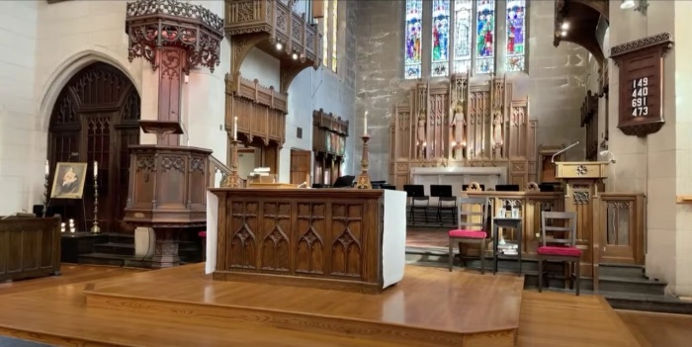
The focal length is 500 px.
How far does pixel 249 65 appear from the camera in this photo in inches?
351

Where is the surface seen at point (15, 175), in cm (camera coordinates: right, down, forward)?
(-554, 3, 830)

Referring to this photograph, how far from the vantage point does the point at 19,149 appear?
8.39 m

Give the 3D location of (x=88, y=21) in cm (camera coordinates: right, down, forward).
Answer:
(-429, -254, 826)

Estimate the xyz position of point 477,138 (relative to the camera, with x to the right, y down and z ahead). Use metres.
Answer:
(3.66, -0.96, 13.73)

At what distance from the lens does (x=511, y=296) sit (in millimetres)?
4195

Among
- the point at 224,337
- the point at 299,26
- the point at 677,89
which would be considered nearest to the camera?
the point at 224,337

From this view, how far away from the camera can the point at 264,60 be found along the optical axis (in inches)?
371

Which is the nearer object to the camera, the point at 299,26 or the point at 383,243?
the point at 383,243

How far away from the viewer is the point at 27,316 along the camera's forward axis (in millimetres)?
3791

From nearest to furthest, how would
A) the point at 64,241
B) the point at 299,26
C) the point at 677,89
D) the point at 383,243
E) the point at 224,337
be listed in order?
the point at 224,337
the point at 383,243
the point at 677,89
the point at 64,241
the point at 299,26

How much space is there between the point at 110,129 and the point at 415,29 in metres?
10.1

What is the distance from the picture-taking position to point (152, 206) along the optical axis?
6.25 metres

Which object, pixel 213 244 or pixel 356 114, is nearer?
pixel 213 244

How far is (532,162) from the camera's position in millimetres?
13109

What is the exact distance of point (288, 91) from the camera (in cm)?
1029

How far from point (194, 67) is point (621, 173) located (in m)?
6.19

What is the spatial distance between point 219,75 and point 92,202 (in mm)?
3145

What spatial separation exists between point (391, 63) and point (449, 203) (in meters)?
5.02

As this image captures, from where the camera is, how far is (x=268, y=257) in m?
4.44

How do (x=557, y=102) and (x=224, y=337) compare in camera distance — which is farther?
(x=557, y=102)

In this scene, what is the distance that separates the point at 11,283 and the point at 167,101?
3068 mm

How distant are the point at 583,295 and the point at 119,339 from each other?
4.43m
